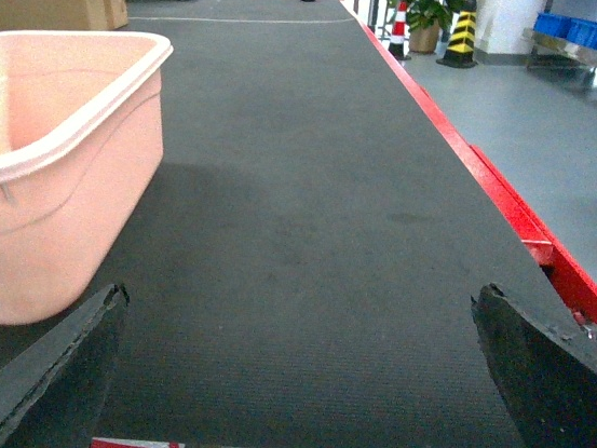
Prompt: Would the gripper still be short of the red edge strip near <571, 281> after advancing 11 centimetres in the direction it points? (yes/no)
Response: yes

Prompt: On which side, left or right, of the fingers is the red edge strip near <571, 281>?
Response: right

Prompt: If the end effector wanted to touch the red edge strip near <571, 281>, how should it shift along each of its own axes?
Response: 26.7 centimetres right, 18.8 centimetres down, 22.4 centimetres forward

